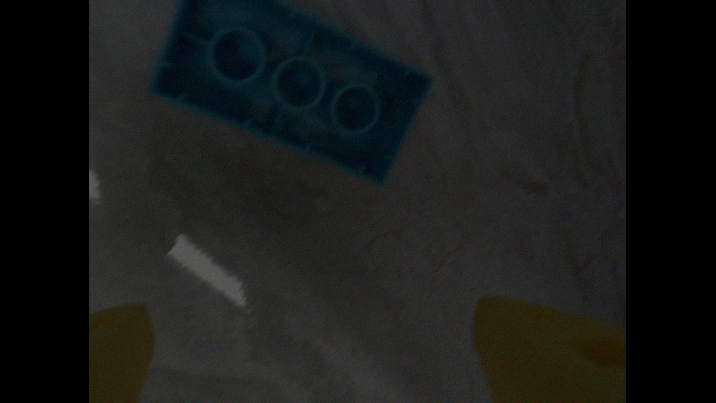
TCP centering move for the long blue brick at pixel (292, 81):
left by 0 centimeters and up by 5 centimeters
